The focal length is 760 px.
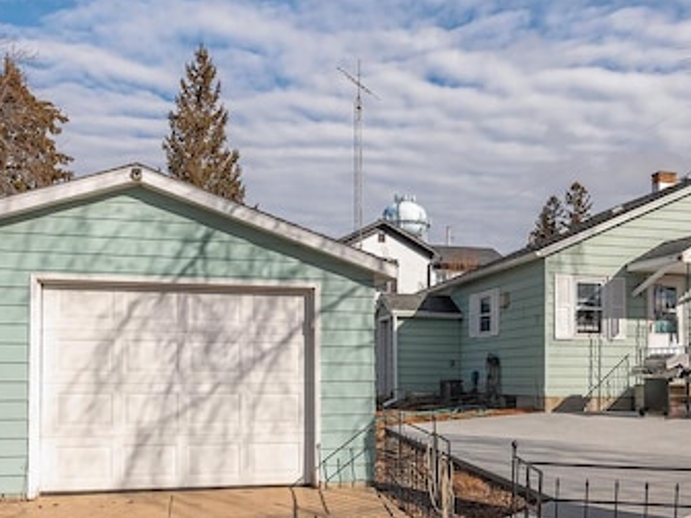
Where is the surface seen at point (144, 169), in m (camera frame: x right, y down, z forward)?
(-2.12, -0.94, 8.26)

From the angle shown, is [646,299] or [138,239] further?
[646,299]

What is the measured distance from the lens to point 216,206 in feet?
27.6

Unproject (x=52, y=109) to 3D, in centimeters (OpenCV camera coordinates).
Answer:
(-1297, -658, 3485)

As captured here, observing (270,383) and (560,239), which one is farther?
(560,239)

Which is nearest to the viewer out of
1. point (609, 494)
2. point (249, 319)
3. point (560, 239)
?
point (609, 494)

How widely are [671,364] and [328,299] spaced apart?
870cm

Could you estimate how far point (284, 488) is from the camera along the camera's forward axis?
833 cm

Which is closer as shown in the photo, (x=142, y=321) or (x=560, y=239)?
(x=142, y=321)

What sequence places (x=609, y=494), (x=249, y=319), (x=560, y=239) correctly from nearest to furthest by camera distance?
(x=609, y=494)
(x=249, y=319)
(x=560, y=239)

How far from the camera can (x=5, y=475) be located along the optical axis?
25.6 feet

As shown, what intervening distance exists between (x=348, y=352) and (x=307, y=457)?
1.27 metres

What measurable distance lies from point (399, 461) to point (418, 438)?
2.55m

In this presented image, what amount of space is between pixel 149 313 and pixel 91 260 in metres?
0.82

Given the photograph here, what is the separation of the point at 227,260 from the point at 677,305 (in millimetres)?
11070

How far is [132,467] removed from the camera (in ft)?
26.8

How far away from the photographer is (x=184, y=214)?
8.50 meters

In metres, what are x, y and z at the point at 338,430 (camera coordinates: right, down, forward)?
(-0.08, 1.94, 8.49)

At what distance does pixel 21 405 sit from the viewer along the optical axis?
786 centimetres

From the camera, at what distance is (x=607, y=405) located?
1504 centimetres

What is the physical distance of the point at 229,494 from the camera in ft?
26.4

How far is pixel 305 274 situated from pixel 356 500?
2.55 m

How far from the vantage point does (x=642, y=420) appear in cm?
1287
